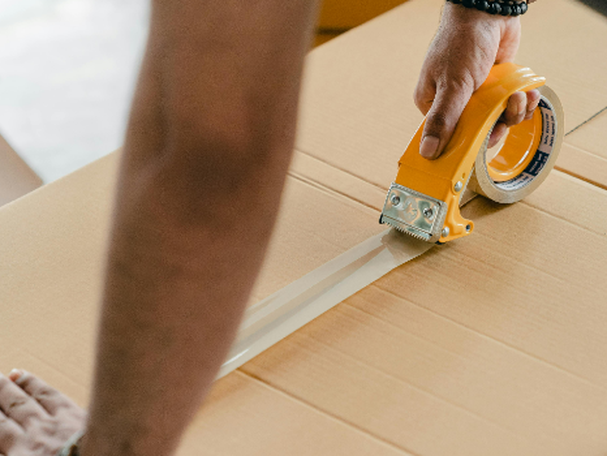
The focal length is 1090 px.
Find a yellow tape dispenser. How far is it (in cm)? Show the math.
Pixel: (476, 163)
Edge pixels: (396, 228), (554, 93)
Size in the image = sqrt((554 - 396)^2 + (228 - 93)^2) = 208 px
True size ≈ 17.0 cm
Depth = focal length * true size / size in the image = 1090 * 17.0 / 208 = 89.1 cm
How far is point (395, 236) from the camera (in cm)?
90.8
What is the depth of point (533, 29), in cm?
124.8
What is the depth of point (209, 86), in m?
0.496
